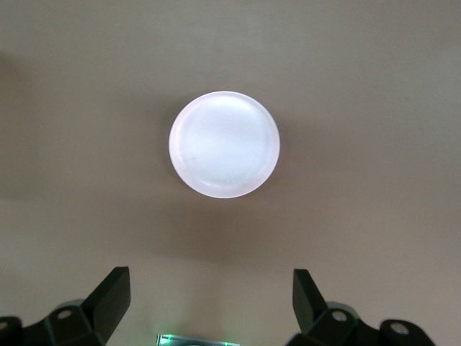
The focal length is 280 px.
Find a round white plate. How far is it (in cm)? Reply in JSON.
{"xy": [225, 140], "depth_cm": 48.2}
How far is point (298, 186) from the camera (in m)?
0.515
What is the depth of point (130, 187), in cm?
51.0
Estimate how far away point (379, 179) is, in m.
0.512
